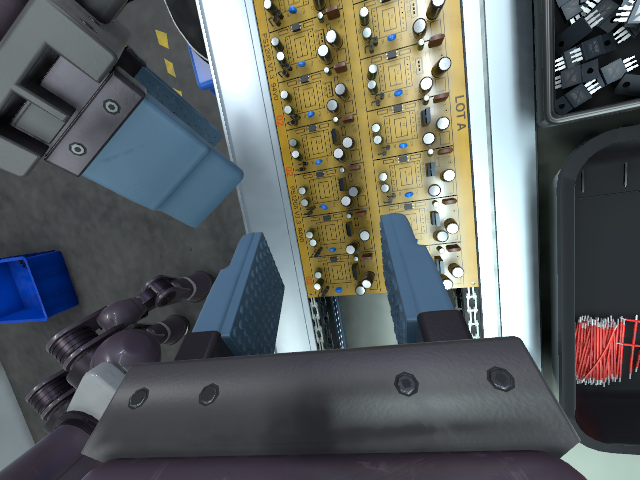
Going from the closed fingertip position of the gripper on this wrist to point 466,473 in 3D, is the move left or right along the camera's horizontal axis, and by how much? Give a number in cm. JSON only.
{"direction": "right", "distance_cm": 2.0}

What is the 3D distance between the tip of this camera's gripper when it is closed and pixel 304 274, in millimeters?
138

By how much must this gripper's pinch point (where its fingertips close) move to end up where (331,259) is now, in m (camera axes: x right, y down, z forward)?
(0.007, 0.011, 0.121)

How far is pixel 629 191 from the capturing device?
0.650 feet

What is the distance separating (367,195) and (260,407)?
0.199 meters

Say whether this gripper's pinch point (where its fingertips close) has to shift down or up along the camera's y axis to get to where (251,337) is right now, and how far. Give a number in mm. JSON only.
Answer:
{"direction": "down", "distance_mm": 27}

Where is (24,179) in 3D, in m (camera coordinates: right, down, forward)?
(-1.415, -0.290, 1.334)

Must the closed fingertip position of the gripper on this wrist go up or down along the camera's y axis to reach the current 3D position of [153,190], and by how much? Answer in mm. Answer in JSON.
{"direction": "up", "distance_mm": 28}

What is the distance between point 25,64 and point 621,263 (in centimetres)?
34.1

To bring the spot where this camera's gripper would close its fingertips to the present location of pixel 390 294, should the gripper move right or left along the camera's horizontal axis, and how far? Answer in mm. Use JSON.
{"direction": "right", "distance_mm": 24}

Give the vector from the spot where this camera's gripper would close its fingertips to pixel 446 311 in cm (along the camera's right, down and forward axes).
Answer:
(3.0, 1.2, -5.8)

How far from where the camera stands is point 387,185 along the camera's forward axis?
0.220 meters

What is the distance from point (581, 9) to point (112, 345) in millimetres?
935

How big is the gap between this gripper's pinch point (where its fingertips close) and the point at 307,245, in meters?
0.128

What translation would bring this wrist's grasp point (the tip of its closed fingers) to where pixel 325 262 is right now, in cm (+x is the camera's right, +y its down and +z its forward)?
(0.2, 1.4, 12.7)

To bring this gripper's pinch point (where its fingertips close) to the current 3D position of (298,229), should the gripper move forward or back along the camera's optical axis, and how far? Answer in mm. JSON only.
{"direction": "forward", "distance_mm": 126}

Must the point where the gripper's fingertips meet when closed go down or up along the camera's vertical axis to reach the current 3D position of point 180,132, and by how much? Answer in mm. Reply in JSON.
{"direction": "up", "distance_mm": 50}

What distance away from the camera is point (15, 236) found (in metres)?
1.432

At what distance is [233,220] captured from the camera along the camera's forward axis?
1122 mm

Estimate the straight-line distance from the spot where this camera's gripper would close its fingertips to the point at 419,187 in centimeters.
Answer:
13.1
